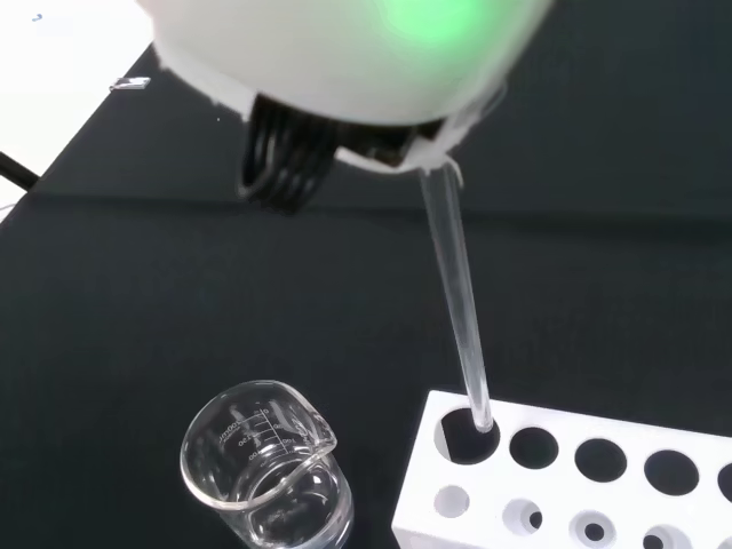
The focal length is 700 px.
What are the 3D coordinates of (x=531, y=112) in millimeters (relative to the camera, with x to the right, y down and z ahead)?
(143, -144, 618)

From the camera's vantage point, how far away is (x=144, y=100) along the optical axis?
2.519 feet

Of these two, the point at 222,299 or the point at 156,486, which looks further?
the point at 222,299

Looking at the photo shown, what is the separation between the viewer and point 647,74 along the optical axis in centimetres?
61.9

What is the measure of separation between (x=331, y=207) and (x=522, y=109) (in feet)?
0.64

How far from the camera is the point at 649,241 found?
0.50 metres

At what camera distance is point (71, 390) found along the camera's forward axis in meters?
0.52

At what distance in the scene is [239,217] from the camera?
1.988 feet

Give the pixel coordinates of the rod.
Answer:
(458, 299)

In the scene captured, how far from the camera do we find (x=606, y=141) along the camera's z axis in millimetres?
574

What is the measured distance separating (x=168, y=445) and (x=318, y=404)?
0.339ft

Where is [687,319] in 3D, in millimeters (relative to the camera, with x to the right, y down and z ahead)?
(203, 28, 449)

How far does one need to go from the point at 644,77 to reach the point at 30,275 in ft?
1.85

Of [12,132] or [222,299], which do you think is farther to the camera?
[12,132]

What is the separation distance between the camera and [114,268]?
59.5 cm

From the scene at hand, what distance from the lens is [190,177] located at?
0.66 meters

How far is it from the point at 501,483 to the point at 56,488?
0.31m

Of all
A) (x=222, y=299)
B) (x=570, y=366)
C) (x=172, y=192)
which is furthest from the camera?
(x=172, y=192)
